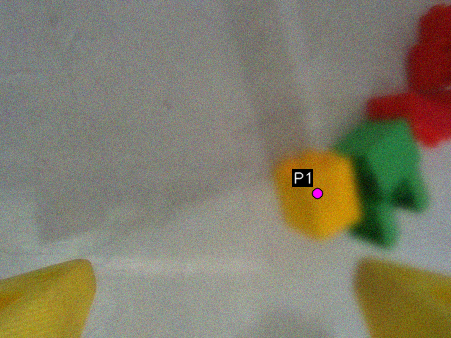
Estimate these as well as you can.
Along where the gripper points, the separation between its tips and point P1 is 2.3 inches.
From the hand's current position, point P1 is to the right.
